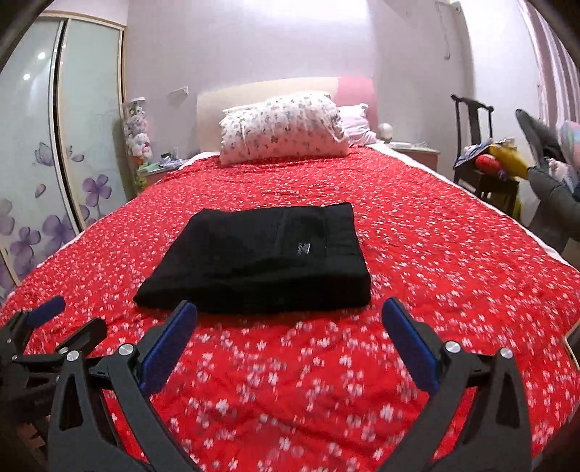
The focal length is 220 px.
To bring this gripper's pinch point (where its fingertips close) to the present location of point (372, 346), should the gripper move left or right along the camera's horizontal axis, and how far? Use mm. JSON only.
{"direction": "right", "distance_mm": 79}

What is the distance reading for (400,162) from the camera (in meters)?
1.007

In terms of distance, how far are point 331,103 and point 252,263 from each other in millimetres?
1139

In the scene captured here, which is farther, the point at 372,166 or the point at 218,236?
the point at 372,166

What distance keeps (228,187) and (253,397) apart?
2.519ft

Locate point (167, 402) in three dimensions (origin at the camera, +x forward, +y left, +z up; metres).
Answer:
(0.134, 0.108, -0.145)

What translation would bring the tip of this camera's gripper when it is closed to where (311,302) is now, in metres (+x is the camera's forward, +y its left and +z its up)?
(0.117, -0.024, -0.038)

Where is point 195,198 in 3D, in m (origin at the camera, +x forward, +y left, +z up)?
(0.742, 0.335, 0.137)

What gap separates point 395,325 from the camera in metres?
0.094

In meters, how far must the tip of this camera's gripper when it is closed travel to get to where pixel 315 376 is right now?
0.092

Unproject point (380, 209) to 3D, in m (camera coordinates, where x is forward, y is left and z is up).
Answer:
(0.504, -0.217, 0.066)

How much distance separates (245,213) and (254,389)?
0.301m

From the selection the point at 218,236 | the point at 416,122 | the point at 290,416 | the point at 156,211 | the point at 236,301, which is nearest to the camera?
the point at 290,416

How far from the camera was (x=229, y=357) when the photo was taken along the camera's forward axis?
0.633ft

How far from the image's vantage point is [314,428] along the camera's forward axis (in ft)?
0.402

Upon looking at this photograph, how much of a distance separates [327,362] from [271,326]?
81 mm

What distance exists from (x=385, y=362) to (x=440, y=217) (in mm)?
415

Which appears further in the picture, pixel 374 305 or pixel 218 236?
pixel 218 236

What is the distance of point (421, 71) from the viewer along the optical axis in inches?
54.92

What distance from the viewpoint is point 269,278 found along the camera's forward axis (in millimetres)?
248

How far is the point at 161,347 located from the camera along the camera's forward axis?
2.77 inches

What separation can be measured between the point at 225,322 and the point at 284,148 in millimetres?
1017

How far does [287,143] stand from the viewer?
1083 mm

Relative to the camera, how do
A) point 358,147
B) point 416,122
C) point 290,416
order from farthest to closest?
point 416,122
point 358,147
point 290,416

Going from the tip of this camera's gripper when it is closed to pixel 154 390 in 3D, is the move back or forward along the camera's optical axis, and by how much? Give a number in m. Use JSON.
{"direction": "back", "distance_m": 0.073}

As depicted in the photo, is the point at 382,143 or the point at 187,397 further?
the point at 382,143

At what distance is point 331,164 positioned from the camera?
98.7cm
